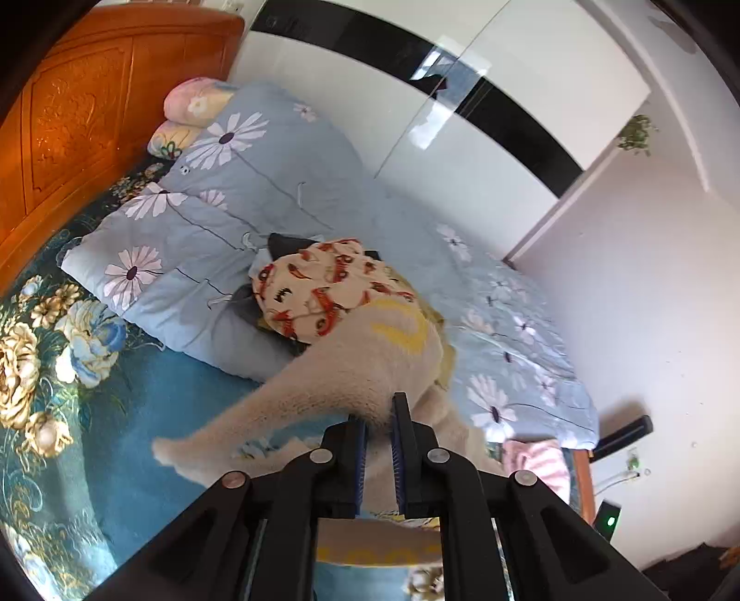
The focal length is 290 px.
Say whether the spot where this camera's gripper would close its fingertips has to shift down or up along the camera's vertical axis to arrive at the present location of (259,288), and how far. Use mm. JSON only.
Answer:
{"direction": "up", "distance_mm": 92}

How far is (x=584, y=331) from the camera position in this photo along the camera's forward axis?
1.445 meters

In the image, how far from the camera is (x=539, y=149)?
1.239 metres

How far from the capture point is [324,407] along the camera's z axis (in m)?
0.117

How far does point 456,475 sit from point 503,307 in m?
1.189

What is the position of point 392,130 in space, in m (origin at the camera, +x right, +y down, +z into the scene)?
(0.114, -1.023, 1.314)

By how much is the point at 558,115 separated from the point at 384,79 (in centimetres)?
98.7

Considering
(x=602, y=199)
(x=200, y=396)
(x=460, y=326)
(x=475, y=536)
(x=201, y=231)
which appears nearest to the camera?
(x=475, y=536)

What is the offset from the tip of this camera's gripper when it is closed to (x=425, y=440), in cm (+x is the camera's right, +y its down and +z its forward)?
(1.8, 0.6, -4.4)

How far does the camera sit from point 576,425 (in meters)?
0.826

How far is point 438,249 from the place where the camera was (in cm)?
114.5

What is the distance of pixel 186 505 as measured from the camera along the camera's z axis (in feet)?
1.027

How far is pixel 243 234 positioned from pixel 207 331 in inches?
12.37

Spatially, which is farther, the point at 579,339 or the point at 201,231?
the point at 579,339

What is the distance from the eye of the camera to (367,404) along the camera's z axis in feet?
0.373

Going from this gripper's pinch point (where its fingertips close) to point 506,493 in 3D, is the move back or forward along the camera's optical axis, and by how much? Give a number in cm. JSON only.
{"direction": "back", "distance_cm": 6.8}

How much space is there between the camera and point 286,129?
33.22 inches

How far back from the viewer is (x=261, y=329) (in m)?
0.526

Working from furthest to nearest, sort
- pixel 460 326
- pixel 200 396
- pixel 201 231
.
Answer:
pixel 460 326, pixel 201 231, pixel 200 396

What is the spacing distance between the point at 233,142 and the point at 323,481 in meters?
1.023

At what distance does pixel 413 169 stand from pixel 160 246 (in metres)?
1.399

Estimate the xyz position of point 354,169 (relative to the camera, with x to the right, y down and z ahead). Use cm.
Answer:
(-7.1, -59.5, 103.8)

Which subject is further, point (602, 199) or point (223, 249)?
point (602, 199)

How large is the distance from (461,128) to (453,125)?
5.2 centimetres

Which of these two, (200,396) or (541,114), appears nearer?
(200,396)

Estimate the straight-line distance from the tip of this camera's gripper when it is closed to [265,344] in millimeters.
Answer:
438

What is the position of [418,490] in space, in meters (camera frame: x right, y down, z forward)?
(0.012, 0.046, 0.066)
